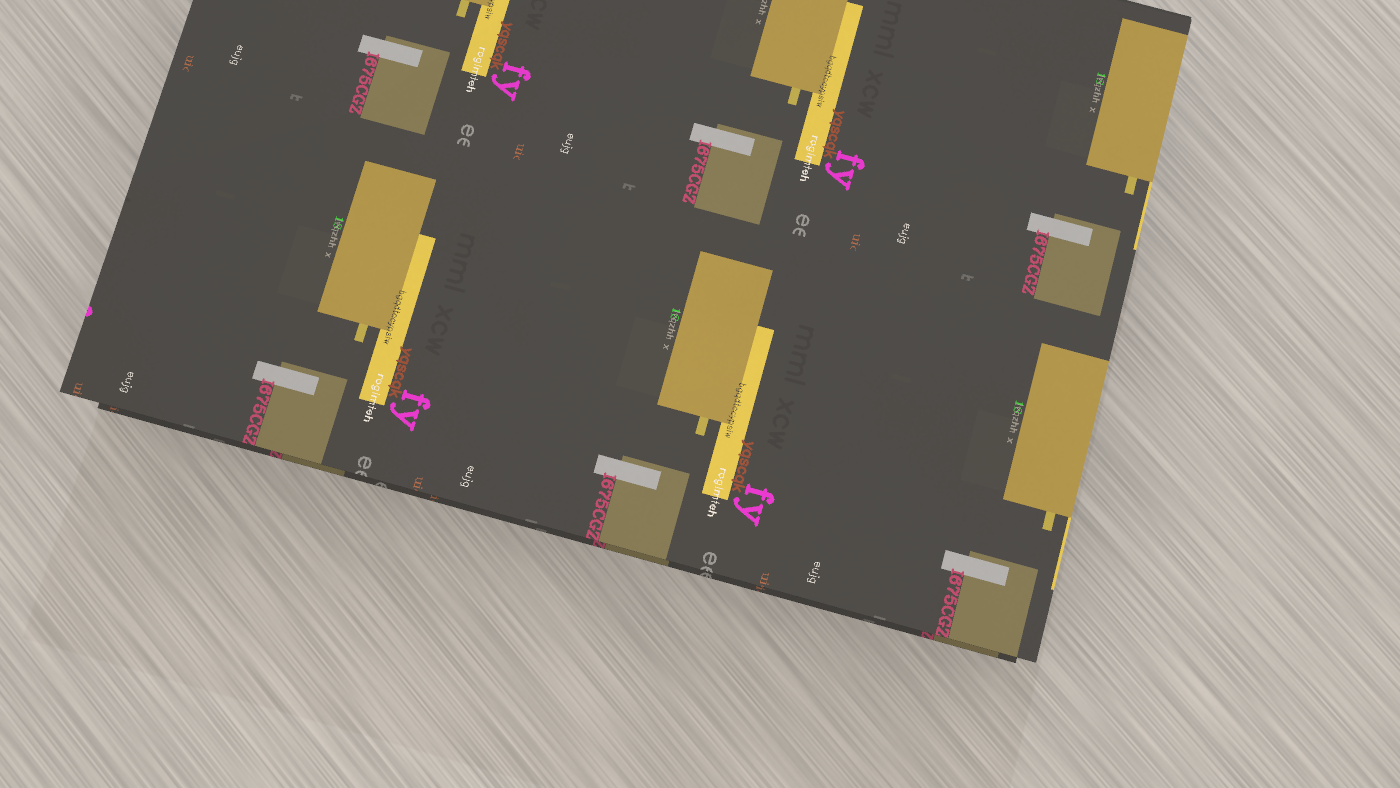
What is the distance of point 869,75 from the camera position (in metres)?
0.34

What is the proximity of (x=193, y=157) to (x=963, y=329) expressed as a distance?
15.5 centimetres

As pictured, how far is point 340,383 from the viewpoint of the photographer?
0.33 meters

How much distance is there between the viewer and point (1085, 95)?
13.30 inches

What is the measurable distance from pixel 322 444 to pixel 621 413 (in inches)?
2.27

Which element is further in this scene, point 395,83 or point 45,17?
point 45,17

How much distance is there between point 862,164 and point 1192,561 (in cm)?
10.5

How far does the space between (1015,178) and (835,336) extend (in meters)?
0.05

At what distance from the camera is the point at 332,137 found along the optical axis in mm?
336

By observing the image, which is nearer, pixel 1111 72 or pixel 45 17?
pixel 1111 72

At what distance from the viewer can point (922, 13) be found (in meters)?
0.34

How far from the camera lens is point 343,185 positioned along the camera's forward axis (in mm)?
335

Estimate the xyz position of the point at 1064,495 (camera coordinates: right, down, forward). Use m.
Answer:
(0.070, 0.019, 0.325)

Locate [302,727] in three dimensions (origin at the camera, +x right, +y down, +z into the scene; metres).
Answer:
(-0.079, 0.066, 0.340)

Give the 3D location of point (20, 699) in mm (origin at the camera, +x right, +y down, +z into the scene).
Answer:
(-136, 61, 341)

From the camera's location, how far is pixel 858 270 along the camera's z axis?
33.2 centimetres

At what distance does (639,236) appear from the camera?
13.12 inches

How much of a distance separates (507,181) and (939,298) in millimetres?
88

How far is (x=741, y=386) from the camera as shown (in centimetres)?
32.8

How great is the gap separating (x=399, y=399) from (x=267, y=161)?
5.5 centimetres

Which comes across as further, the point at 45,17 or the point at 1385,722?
the point at 45,17
